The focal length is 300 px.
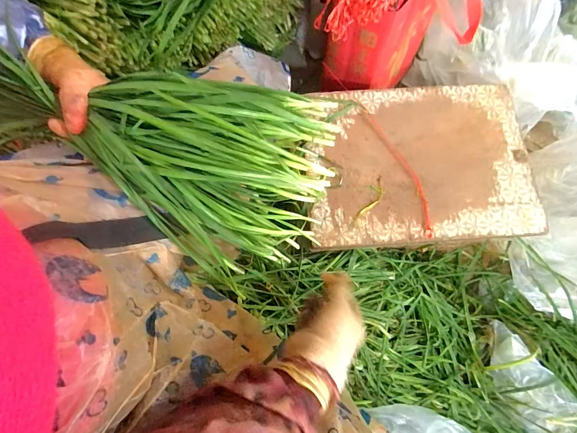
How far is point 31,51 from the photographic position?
0.320m

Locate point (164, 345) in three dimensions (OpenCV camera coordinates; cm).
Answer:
(-14.5, 15.1, 35.3)

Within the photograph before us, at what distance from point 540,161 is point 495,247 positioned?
23.3 centimetres

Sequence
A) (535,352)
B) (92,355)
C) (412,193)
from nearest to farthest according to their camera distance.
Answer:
1. (92,355)
2. (412,193)
3. (535,352)

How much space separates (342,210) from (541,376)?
1.779ft

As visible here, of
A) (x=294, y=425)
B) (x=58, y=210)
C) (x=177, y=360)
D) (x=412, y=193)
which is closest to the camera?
(x=294, y=425)

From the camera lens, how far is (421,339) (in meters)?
0.687

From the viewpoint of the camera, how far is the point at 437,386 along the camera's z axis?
67.2 cm

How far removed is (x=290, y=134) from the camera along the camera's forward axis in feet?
1.139

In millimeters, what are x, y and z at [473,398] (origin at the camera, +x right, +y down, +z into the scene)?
(417, 408, 678)

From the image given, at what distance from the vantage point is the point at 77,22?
42.0 centimetres

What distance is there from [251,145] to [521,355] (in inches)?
27.61

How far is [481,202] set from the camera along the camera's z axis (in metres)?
0.557

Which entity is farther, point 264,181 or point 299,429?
point 264,181

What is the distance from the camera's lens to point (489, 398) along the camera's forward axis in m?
0.671

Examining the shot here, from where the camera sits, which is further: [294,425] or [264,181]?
[264,181]

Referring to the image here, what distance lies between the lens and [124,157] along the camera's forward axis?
335 mm

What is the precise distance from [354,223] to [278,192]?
22.1 cm

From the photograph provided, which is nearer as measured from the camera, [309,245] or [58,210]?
[58,210]

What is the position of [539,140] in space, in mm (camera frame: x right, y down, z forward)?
(753, -227, 903)

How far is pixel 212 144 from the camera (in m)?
0.340

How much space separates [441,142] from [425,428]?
542 mm

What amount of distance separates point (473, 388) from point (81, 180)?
855 millimetres
